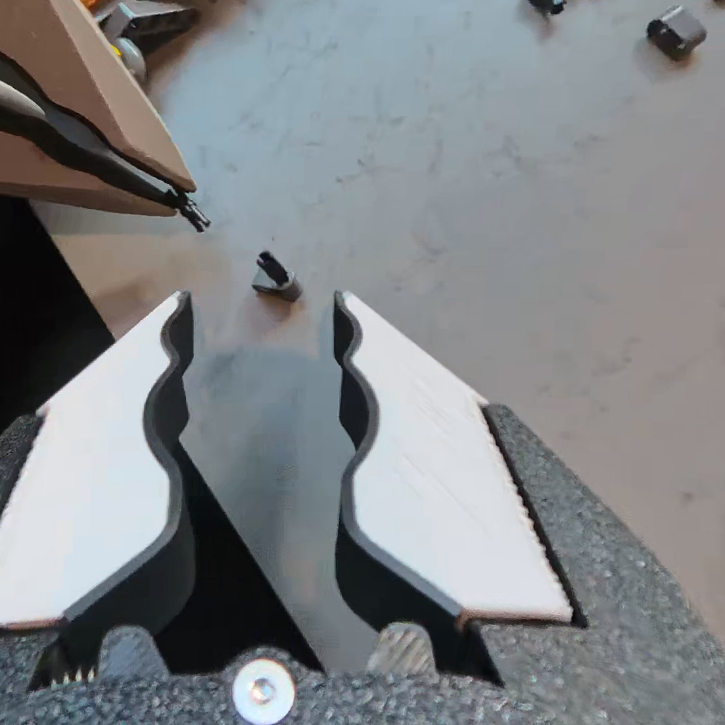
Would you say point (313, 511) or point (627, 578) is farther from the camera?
point (313, 511)
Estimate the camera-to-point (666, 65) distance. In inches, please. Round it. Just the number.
8
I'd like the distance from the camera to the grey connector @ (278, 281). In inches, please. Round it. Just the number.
6
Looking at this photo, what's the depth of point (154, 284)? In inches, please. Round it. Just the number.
7
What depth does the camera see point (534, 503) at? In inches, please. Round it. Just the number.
3
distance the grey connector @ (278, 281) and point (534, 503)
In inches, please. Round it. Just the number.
4
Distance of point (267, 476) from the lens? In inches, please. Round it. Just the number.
6
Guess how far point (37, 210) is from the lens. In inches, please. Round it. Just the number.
7
